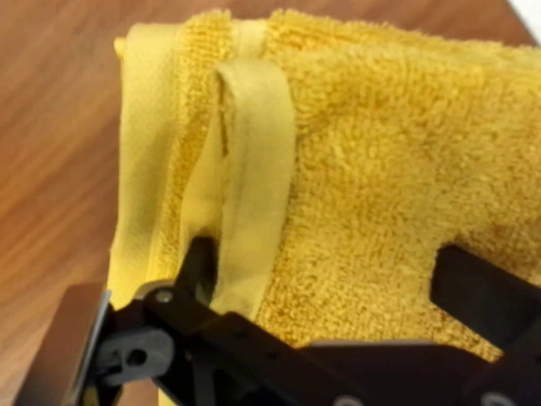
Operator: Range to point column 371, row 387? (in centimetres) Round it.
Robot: 8 cm
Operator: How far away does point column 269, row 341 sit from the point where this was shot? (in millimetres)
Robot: 87 mm
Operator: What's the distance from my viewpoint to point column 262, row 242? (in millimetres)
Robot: 148 mm
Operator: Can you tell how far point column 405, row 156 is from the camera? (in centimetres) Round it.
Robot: 14 cm
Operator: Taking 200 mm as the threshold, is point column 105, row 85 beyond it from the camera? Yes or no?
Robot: no
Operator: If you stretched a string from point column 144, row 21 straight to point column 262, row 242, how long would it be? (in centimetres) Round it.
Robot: 9 cm
